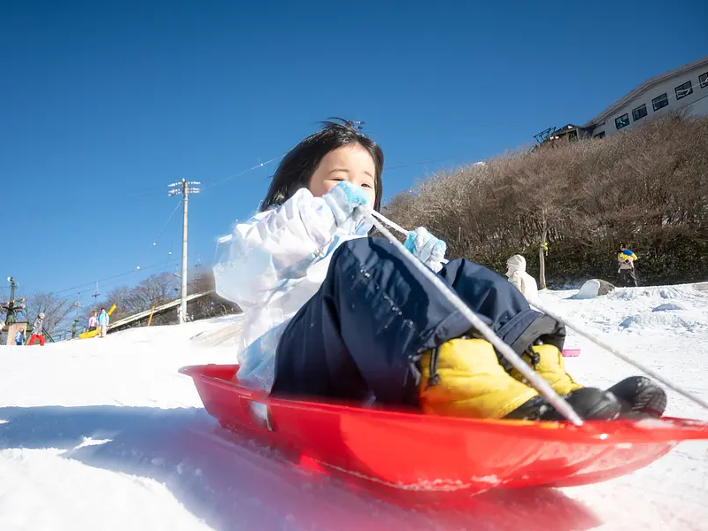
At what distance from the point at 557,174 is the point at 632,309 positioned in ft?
30.1

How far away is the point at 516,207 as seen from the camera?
15.3 meters

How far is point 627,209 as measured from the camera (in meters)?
12.1

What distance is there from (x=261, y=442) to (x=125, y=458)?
0.33 meters

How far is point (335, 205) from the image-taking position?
134cm

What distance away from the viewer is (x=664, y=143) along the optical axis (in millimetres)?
13124

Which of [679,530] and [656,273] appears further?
[656,273]

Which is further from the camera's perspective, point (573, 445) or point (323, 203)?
point (323, 203)

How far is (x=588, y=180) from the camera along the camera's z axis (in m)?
13.7

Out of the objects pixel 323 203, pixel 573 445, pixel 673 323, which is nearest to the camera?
pixel 573 445

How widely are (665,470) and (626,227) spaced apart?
1310 cm

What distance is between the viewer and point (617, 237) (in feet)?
40.4

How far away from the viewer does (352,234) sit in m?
1.43

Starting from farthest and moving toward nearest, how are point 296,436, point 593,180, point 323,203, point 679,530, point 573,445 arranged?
point 593,180 → point 323,203 → point 296,436 → point 679,530 → point 573,445

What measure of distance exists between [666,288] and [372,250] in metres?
7.67

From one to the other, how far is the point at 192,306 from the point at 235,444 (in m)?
25.0

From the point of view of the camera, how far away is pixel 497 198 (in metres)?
15.6

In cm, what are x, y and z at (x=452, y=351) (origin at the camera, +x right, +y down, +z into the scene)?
(16, 14, 75)

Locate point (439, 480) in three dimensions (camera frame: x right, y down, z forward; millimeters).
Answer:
(136, 345, 728)

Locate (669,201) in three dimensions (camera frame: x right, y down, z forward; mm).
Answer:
(8323, -1696, 12218)

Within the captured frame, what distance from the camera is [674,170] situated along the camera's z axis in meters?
12.6

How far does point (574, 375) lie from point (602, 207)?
39.7 feet

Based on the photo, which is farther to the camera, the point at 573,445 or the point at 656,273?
the point at 656,273
